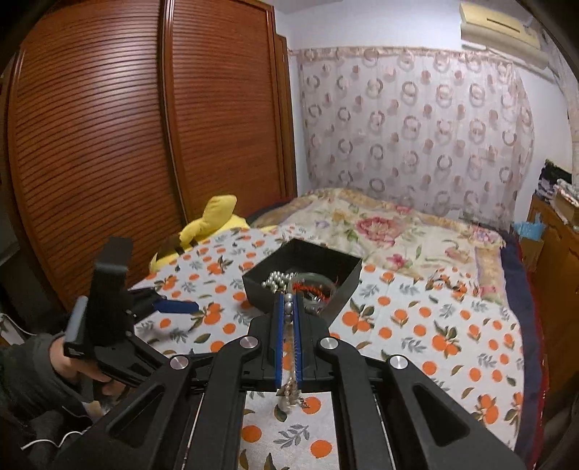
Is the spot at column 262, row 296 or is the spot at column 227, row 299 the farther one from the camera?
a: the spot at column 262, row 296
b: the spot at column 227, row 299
b: the spot at column 227, row 299
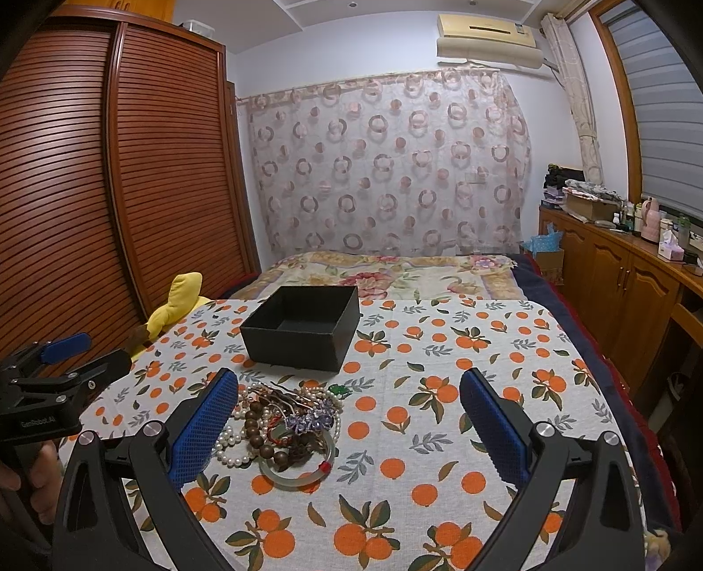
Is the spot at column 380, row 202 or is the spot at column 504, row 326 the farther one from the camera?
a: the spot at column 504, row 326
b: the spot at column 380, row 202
b: the spot at column 380, row 202
